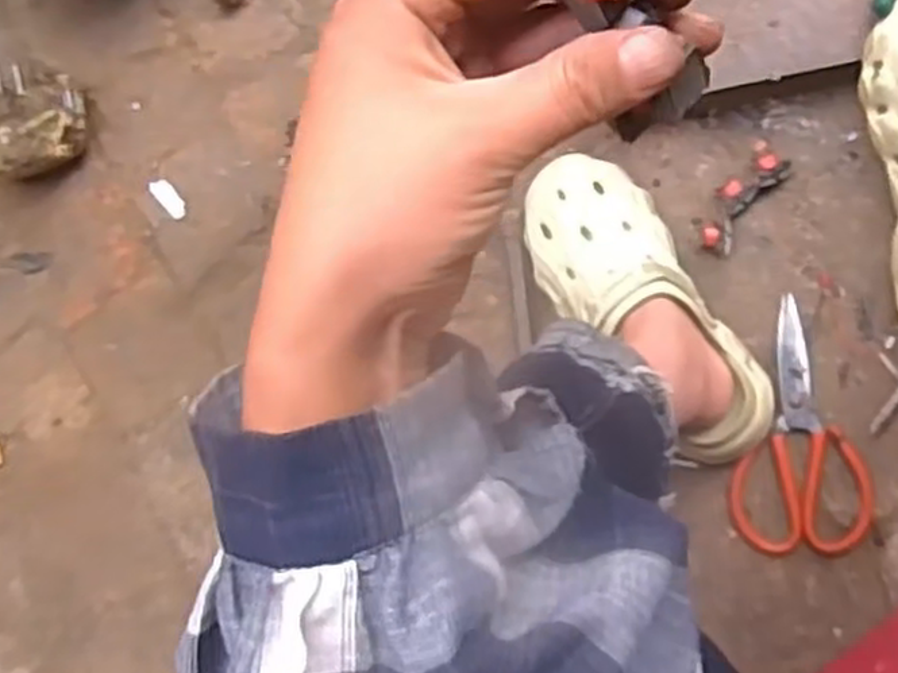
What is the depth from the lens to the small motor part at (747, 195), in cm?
78.7
